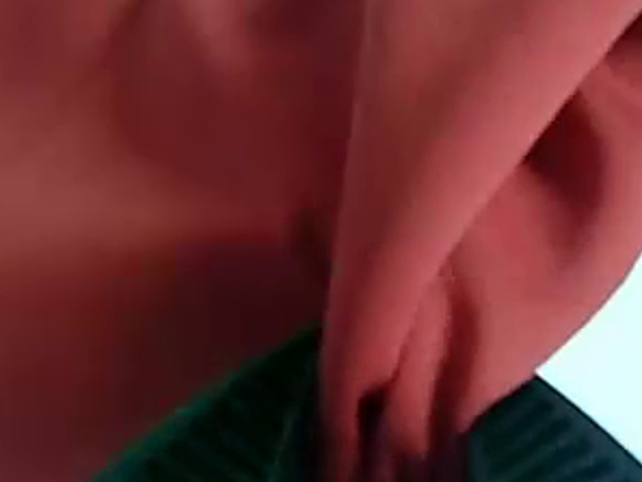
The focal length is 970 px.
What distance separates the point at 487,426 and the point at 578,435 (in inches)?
0.42

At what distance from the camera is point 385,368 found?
118 mm

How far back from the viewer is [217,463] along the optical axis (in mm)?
105

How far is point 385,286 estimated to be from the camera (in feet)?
0.381

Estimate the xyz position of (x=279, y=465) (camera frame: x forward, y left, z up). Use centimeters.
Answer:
(10.6, 0.4, -2.4)

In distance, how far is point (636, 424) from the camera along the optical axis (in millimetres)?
318

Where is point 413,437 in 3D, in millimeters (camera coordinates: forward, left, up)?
(119, -11, -24)

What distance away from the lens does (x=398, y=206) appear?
0.116 metres

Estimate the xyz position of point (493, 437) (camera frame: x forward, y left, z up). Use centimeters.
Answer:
(10.8, -1.9, -2.2)

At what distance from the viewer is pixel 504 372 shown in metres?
0.118

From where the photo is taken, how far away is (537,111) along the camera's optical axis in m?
0.112

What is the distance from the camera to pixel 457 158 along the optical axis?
113mm

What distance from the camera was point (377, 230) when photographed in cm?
11.7
